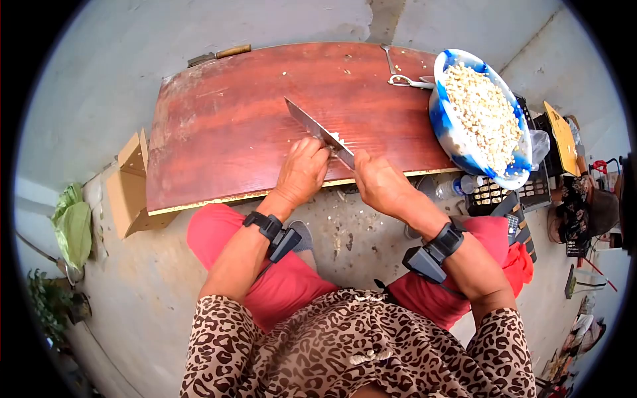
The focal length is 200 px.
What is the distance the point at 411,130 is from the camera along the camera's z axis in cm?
43.1

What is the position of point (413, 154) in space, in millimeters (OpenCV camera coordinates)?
(200, -116, 426)

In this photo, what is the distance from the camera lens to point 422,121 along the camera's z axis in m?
0.436

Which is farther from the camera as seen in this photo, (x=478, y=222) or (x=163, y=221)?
(x=163, y=221)

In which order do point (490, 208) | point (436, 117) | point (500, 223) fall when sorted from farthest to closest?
point (490, 208)
point (436, 117)
point (500, 223)

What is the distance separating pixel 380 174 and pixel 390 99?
0.894 ft

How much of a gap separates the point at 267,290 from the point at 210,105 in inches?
16.81

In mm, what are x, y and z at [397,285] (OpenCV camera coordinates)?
(171, 191, 439)

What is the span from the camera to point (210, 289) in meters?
0.236

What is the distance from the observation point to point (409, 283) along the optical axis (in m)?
0.407

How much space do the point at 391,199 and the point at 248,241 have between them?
219 millimetres

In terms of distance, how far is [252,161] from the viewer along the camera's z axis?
1.266 ft

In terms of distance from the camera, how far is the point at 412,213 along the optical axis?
0.257m

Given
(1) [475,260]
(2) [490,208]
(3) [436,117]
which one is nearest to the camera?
(1) [475,260]

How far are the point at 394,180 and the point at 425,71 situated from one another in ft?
1.455

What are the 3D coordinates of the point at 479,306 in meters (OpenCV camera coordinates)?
(0.232, 0.152, 0.213)

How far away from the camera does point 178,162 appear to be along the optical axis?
368 millimetres

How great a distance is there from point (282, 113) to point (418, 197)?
0.318 m

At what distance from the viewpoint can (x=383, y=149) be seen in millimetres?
415

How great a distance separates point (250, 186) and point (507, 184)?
21.24 inches

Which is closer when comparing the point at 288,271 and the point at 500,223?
the point at 500,223

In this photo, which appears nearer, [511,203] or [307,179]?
[307,179]

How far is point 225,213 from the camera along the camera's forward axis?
12.60 inches
